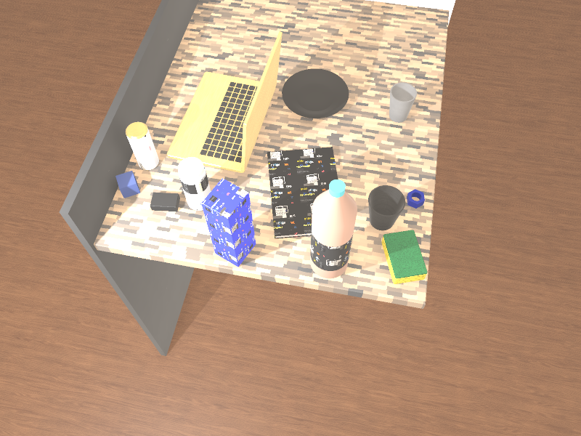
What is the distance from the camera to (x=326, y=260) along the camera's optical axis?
118.0cm

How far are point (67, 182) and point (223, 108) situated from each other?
49.33 inches

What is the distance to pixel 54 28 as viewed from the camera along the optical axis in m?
2.963

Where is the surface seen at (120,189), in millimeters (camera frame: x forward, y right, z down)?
(1340, -414, -70)

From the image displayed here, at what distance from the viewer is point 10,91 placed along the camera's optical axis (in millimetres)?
2731

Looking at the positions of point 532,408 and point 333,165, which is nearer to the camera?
point 333,165

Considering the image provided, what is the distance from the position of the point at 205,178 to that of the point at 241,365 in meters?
0.988

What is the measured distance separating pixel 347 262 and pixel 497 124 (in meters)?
1.681

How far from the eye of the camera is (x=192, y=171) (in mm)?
1237

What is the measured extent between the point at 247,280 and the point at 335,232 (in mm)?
1174

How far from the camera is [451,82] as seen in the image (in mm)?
2732

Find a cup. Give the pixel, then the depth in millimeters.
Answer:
(385,205), 1330 millimeters

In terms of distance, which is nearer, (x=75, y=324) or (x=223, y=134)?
(x=223, y=134)

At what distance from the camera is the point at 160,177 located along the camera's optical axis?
1405 millimetres

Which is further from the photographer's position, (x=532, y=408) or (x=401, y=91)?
(x=532, y=408)

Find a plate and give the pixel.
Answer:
(315, 93)

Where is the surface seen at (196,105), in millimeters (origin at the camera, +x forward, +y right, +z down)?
(1513, -258, -310)

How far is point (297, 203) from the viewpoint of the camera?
1.345m

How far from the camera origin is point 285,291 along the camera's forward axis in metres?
2.172
